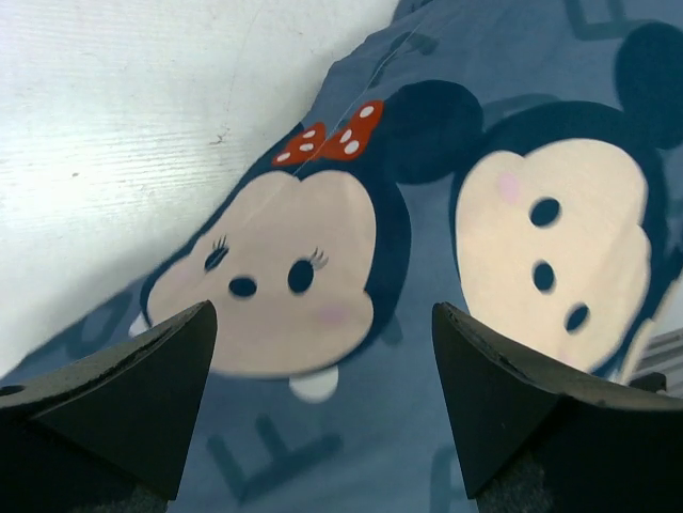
Q1. Sideways, where's the red bow seen at [347, 143] compared to the fingertips? Use centimetres.
A1. 1 cm right

Q2. fingers to the fabric seen at [353, 449] how far
Use centimetres.
A2. 10 cm

Q3. Quick one: depth of the red bow seen at [347, 143]? Use centimetres.
A3. 26 cm

